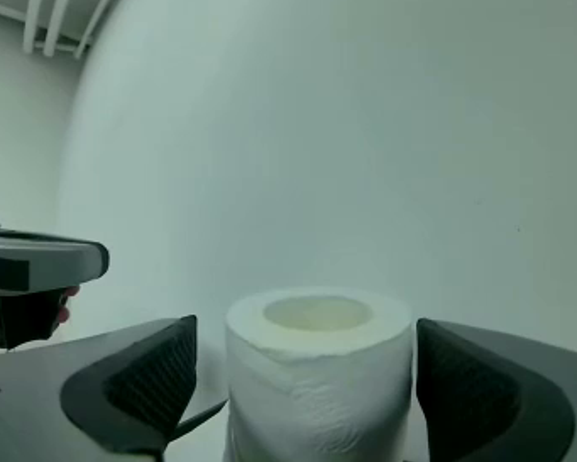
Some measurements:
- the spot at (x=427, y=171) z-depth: 0.10m
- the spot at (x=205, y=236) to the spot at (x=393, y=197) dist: 0.15m
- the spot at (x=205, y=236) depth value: 0.21m
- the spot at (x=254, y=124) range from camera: 0.18m
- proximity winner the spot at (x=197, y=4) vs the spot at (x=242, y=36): the spot at (x=242, y=36)
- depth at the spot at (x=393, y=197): 0.11m
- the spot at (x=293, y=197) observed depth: 0.15m
